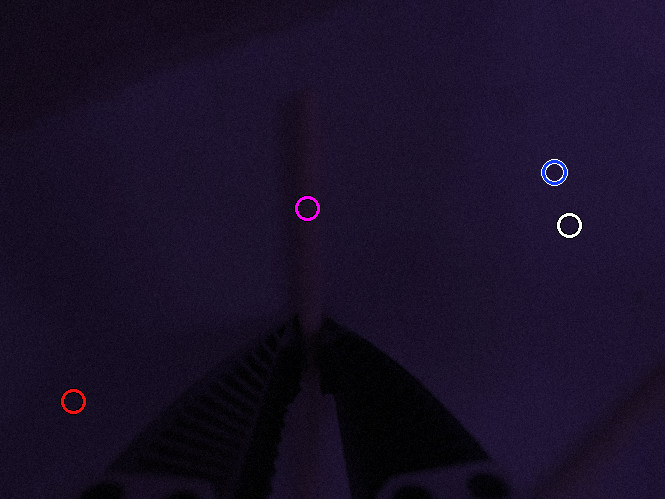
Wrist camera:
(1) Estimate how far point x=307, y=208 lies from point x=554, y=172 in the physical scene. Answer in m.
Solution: 0.060 m
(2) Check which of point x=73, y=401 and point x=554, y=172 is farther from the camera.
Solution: Point x=73, y=401
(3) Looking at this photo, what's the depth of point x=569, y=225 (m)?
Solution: 0.114 m
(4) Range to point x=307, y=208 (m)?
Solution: 0.118 m
